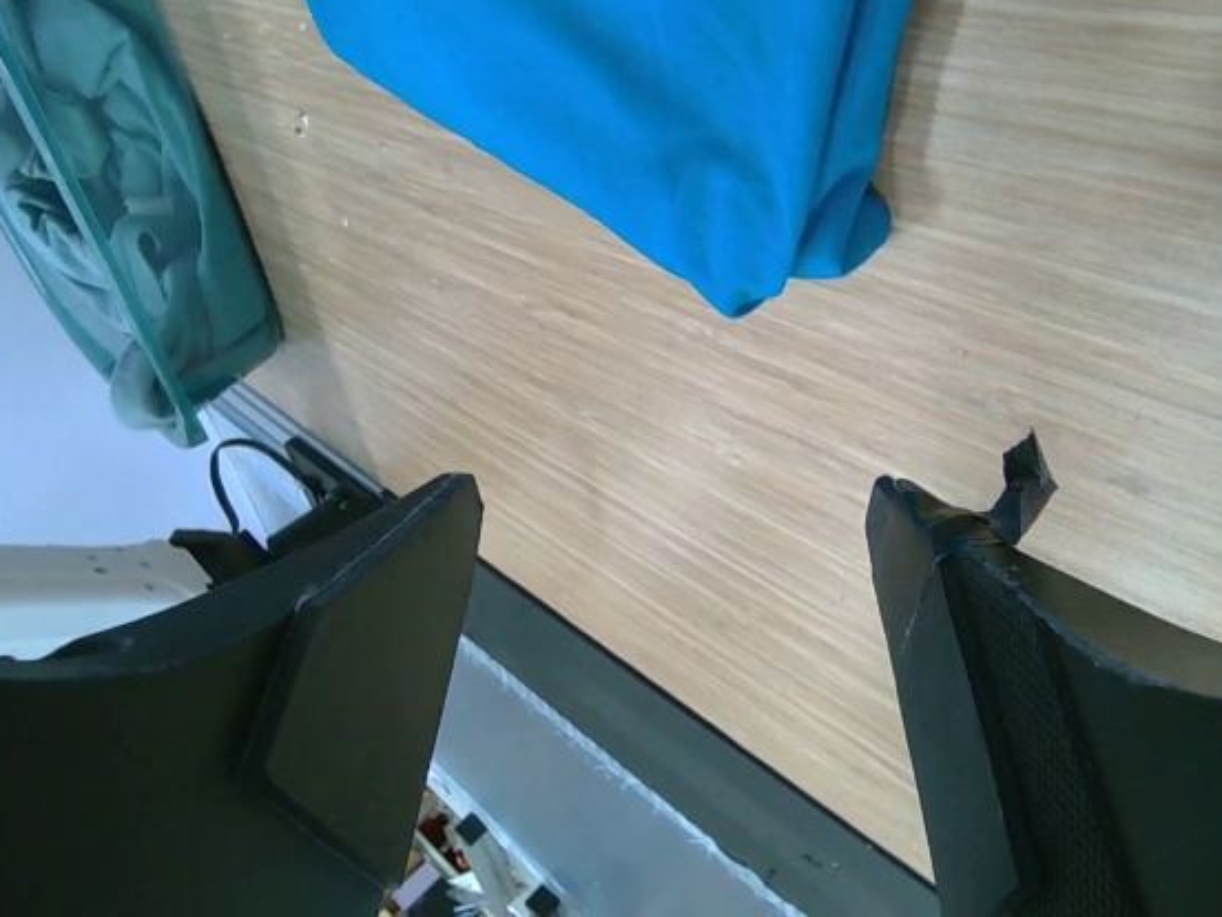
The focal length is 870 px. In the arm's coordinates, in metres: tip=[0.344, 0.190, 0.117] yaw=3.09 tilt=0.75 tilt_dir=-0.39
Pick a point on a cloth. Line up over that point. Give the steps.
Cloth: pixel (663, 32)
Where the gripper would land: (954, 269)
Gap right in the picture ~ -0.073 m
Gap up in the picture ~ 0.048 m
Picture right, in the arm's axes = (cos(yaw), sin(yaw)) = (cos(3.09), sin(3.09)) = (-0.999, 0.052)
Picture up, in the arm's axes = (-sin(yaw), cos(yaw)) = (-0.052, -0.999)
Move = gap right * picture right + gap up * picture up = -0.073 * (-0.999, 0.052) + 0.048 * (-0.052, -0.999) = (0.070, -0.052) m
Goal = tip + move = (0.344, 0.190) + (0.070, -0.052) = (0.414, 0.138) m
Length of the move = sqrt(0.070**2 + (-0.052)**2) = 0.087 m
Lined up before moving (within 0.02 m)? 0.087 >= 0.02, so no
